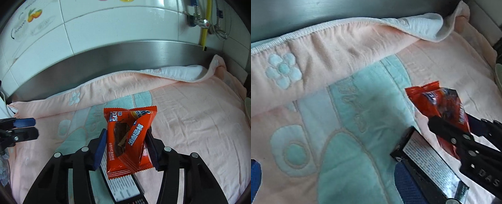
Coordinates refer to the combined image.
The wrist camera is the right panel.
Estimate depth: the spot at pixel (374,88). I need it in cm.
About 27.2 centimeters.
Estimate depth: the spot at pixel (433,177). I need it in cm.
About 21.9 centimeters.
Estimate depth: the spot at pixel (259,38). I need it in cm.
About 19.8 centimeters.
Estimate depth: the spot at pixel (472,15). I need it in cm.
About 60.0 centimeters.
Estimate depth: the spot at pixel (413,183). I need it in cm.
About 9.6 centimeters.
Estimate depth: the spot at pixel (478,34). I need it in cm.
About 56.8 centimeters.
